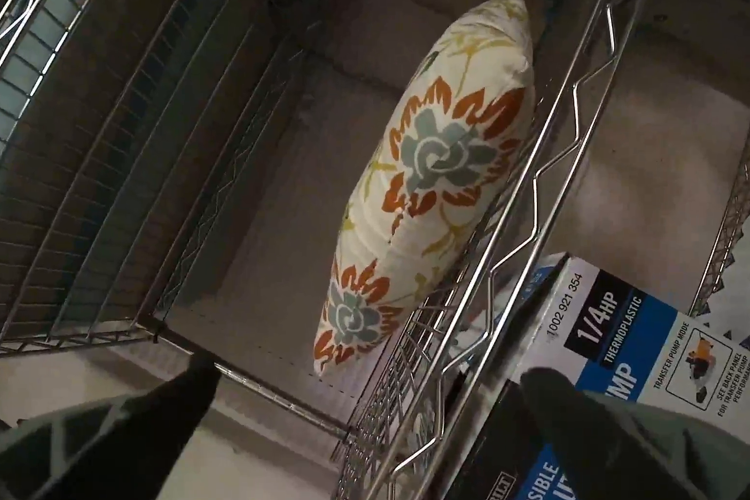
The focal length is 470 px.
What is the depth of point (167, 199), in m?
0.60
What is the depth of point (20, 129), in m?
0.34
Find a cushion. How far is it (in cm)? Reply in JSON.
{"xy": [443, 158], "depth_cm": 29.1}
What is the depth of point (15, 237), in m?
0.39
